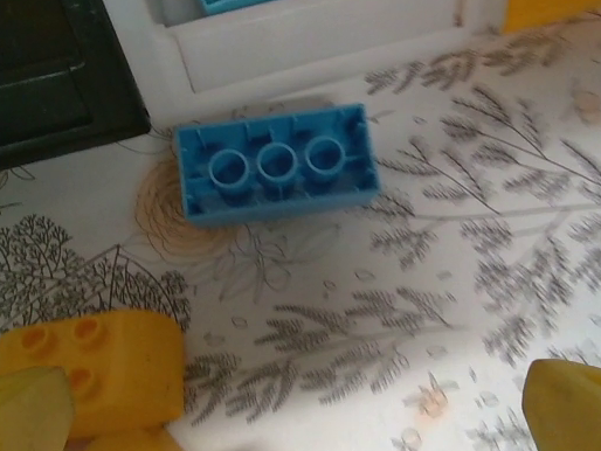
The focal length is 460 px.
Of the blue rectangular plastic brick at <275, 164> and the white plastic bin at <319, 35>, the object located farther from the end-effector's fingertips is the white plastic bin.
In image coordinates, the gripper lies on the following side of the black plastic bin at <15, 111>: right.
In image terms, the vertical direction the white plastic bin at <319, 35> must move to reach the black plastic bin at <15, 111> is down.
